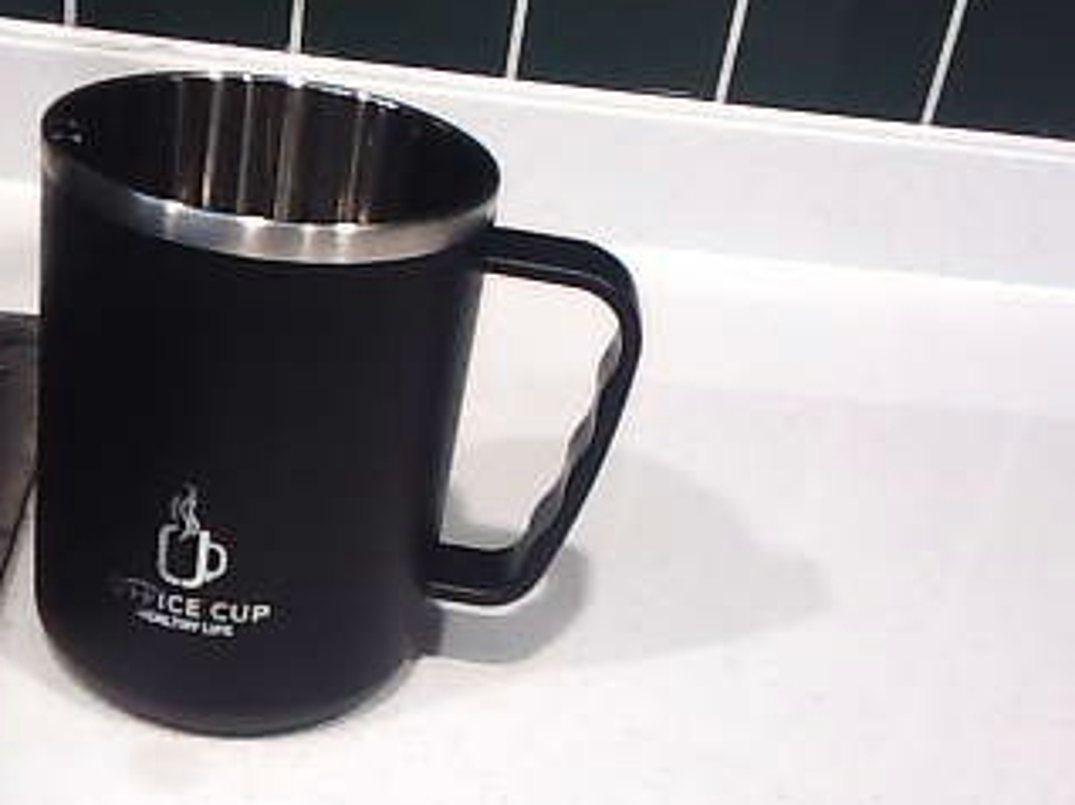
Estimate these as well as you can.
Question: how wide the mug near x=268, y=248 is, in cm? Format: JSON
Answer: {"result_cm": 11.0}

